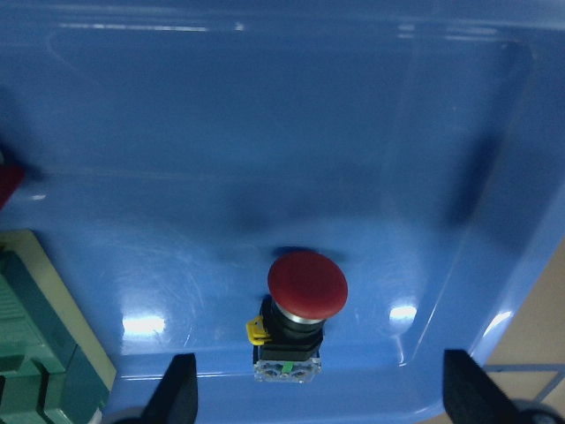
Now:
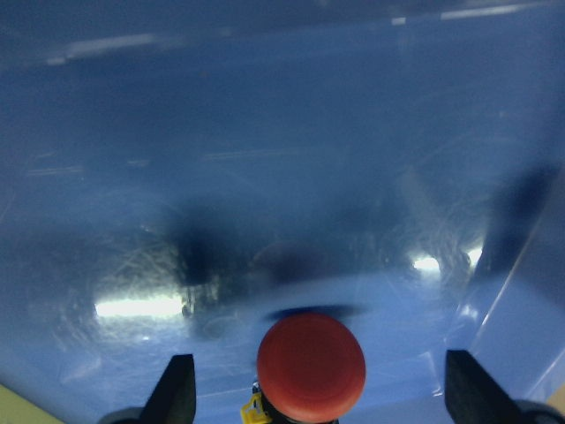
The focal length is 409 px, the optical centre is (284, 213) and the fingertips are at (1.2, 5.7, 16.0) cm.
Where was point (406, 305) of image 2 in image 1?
[382, 260]
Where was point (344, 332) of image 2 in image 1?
[335, 266]
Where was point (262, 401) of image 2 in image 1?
[263, 321]
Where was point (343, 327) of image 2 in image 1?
[335, 264]
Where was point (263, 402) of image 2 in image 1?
[264, 321]
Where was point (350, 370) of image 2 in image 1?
[337, 289]
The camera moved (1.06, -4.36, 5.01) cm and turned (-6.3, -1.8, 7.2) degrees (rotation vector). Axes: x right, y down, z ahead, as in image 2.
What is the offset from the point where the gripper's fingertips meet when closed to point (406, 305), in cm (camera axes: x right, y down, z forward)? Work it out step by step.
In image 1: (382, 260)
Lens distortion: small
Corrected for the turn = (382, 260) rotated by (6.3, 1.8, -7.2) degrees = (397, 202)
Parallax in y = 202 − 305 = -103 px
Pixels from centre = 202 − 213 = -11 px
Depth = (focal length × move down − pixels from centre × move ahead) / parallax = (409 × (-4.36) − (-11) × 5.01) / (-103) = (-1783.24 − (-55.11)) / (-103) = -1728.13 / (-103) = 16.8 cm
Right of the camera = (x − centre x) × depth / focal length = (406 − 284) × 16.8 / 409 = 5.0 cm
Down from the camera = (y − centre y) × depth / focal length = (305 − 213) × 16.8 / 409 = 3.8 cm
Offset = (right, down, depth) − fingertips = (5.0, 3.8, 16.8) − (1.2, 5.7, 16.0) = (3.8, -1.9, 0.8) cm
Between the fingers? no
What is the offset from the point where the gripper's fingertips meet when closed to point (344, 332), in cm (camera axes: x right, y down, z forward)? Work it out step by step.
In image 1: (335, 266)
Lens distortion: small
Corrected for the turn = (335, 266) rotated by (6.3, 1.8, -7.2) degrees = (351, 213)
Parallax in y = 213 − 332 = -119 px
Pixels from centre = 213 − 213 = 0 px
Depth = (focal length × move down − pixels from centre × move ahead) / parallax = (409 × (-4.36) − 0 × 5.01) / (-119) = (-1783.24 − 0) / (-119) = -1783.24 / (-119) = 15.0 cm
Right of the camera = (x − centre x) × depth / focal length = (344 − 284) × 15.0 / 409 = 2.2 cm
Down from the camera = (y − centre y) × depth / focal length = (332 − 213) × 15.0 / 409 = 4.4 cm
Offset = (right, down, depth) − fingertips = (2.2, 4.4, 15.0) − (1.2, 5.7, 16.0) = (1.0, -1.3, -1.0) cm
Between the fingers? maybe
